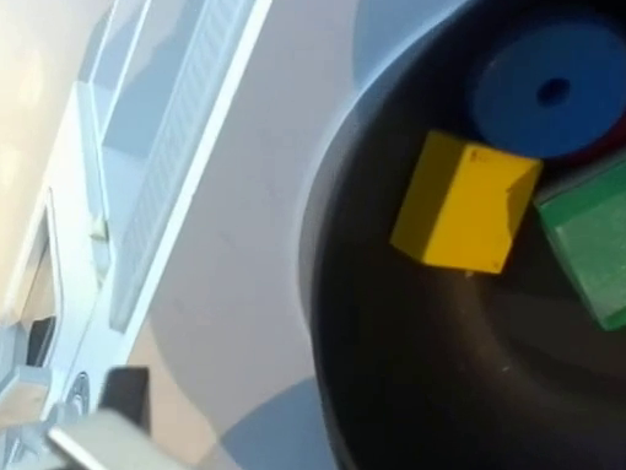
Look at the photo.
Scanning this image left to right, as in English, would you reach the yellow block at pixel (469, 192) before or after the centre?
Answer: after
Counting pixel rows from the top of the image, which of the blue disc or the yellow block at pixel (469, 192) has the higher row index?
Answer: the yellow block
